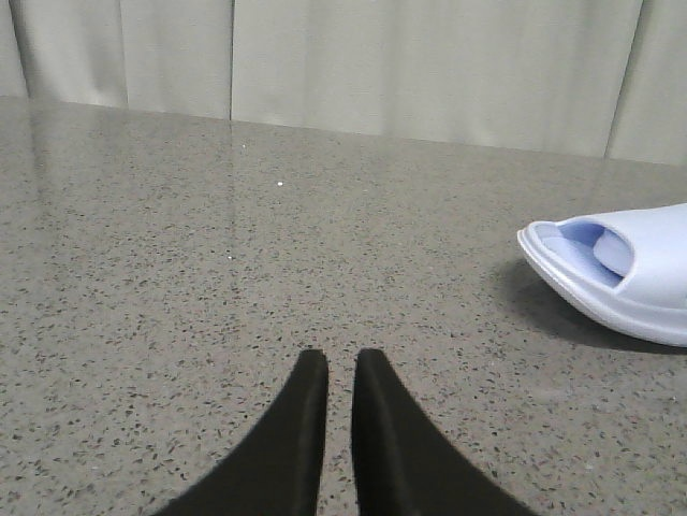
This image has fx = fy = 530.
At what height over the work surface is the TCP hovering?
approximately 3.1 inches
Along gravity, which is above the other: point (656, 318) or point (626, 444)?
point (656, 318)
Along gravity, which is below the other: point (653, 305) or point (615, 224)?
point (653, 305)
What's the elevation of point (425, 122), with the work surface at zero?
approximately 0.7 inches
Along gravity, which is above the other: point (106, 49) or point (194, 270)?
point (106, 49)
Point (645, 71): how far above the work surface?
approximately 3.8 inches
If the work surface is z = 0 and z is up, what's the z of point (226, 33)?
approximately 3.7 inches
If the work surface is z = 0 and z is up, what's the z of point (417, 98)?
approximately 1.7 inches
